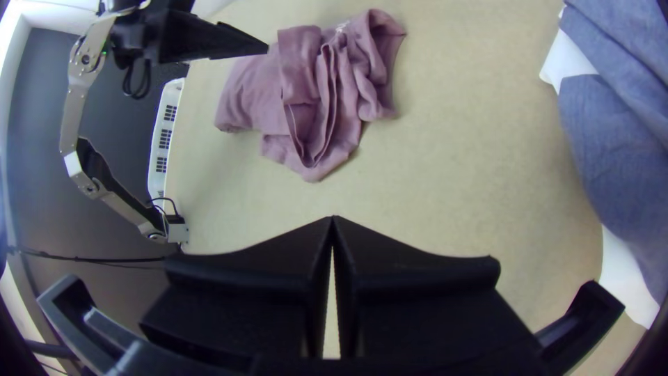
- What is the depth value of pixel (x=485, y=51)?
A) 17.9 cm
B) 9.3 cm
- A)
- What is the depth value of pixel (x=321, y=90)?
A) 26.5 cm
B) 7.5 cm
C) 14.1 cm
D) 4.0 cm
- A)
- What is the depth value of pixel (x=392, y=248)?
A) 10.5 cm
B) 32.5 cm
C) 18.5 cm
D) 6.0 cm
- D)
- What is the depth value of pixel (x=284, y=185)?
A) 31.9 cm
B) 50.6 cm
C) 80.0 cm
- A)
